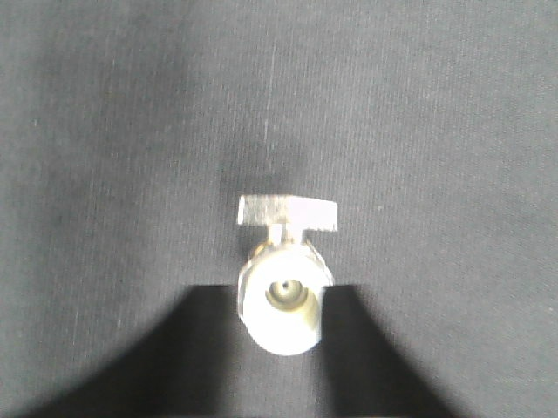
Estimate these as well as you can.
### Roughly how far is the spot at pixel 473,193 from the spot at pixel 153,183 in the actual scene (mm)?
173

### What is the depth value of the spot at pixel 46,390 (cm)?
22

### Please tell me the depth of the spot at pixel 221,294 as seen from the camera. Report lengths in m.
0.10

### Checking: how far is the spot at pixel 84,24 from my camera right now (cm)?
24

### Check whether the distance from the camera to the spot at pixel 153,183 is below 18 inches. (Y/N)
Y

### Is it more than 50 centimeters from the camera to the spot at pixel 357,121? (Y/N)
N

